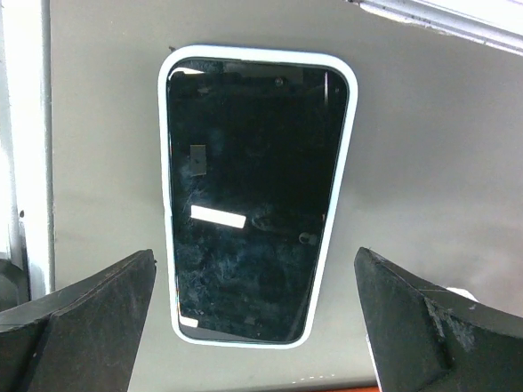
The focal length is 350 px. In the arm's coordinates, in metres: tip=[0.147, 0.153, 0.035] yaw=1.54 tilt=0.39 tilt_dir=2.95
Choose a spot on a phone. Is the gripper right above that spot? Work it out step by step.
Phone: pixel (257, 120)
Spot straight below the gripper: (251, 236)
Gap right in the picture ≈ 0.003 m
Gap up in the picture ≈ 0.054 m
Picture right, in the arm's axes = (cos(yaw), sin(yaw)) = (cos(1.54), sin(1.54)) = (0.031, 1.000)
Picture up, in the arm's axes = (-sin(yaw), cos(yaw)) = (-1.000, 0.031)
Move = gap right × picture right + gap up × picture up = 0.003 × (0.031, 1.000) + 0.054 × (-1.000, 0.031) = (-0.054, 0.005) m
Goal = tip + move = (0.147, 0.153) + (-0.054, 0.005) = (0.093, 0.158) m
Length of the move = √((-0.054)² + 0.005²) = 0.054 m
Lined up (within 0.02 m)? 0.054 ≥ 0.02, so no
